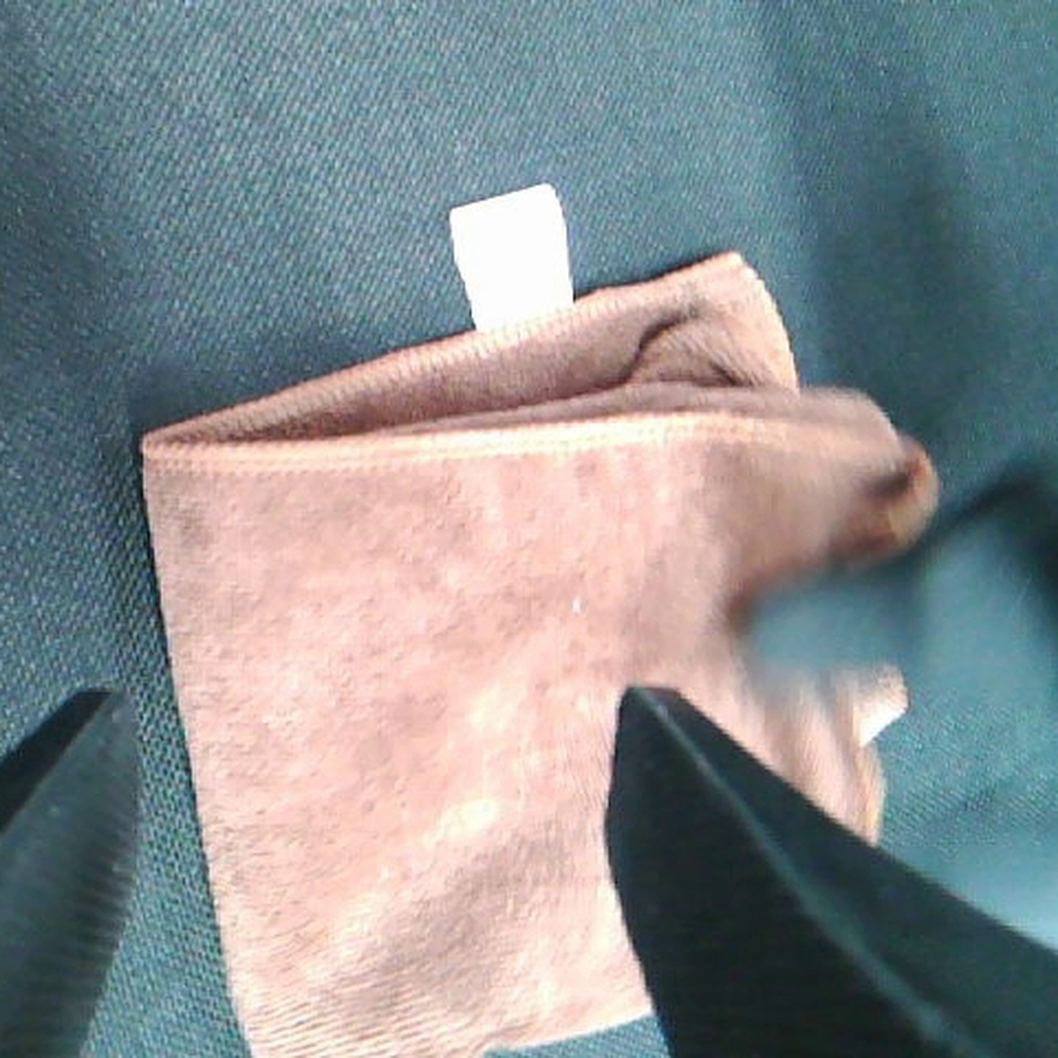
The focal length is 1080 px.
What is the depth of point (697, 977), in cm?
9.6
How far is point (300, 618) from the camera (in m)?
0.222
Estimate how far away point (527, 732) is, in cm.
24.5
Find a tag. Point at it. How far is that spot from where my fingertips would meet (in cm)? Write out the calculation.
Where the fingertips would meet: pixel (372, 766), depth: about 12.1 cm
Tag: pixel (512, 236), depth: about 24.0 cm
Forward = object depth - fingertip depth = 24.0 - 12.1 = 11.9 cm
Right of the fingertips: about 3.1 cm
Down from the fingertips: about -8.6 cm
Total distance = sqrt(forward^2 + right^2 + down^2) = sqrt(11.9^2 + 3.1^2 + (-8.6)^2) = 15.0 cm
